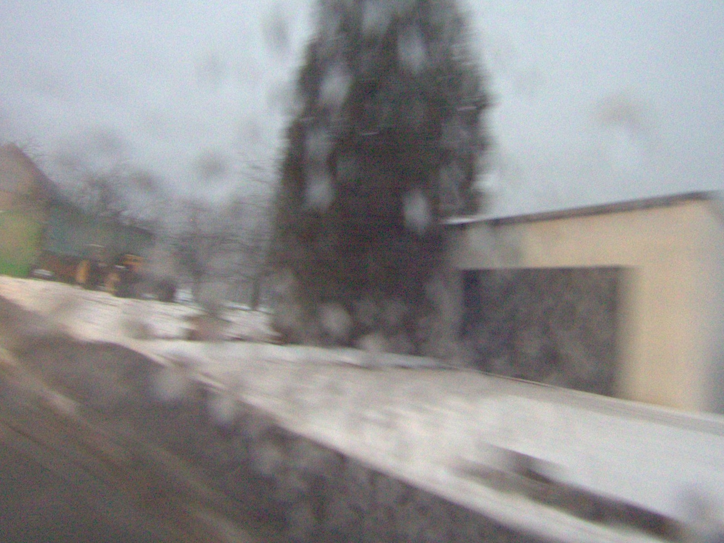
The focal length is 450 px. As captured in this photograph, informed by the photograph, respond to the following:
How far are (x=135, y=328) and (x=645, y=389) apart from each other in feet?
29.3

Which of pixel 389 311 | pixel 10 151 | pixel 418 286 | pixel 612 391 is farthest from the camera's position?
pixel 10 151

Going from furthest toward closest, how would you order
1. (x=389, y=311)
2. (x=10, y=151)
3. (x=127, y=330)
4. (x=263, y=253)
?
(x=10, y=151) → (x=263, y=253) → (x=389, y=311) → (x=127, y=330)

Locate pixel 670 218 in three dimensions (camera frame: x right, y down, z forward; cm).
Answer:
(474, -79, 666)

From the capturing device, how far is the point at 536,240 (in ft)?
28.0

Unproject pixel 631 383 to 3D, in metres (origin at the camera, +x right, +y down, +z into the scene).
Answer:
(4.26, 1.69, 6.83)

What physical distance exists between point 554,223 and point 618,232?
4.00 ft

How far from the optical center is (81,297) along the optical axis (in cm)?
1158

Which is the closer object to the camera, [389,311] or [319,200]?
[319,200]

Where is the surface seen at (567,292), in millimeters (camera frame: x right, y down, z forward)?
(3793, 373, 8055)

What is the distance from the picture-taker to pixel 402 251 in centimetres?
931

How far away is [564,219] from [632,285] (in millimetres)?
1716

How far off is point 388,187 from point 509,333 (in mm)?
3784

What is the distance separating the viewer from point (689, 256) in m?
6.32

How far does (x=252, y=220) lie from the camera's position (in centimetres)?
1531

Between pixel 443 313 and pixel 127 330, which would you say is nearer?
pixel 127 330

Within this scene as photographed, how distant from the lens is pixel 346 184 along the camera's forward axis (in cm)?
851

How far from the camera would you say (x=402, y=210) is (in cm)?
905

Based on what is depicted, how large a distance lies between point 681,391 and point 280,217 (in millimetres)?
7394

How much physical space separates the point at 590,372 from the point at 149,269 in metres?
12.7

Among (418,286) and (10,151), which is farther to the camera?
(10,151)

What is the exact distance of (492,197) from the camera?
10068mm

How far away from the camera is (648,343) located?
22.0 feet
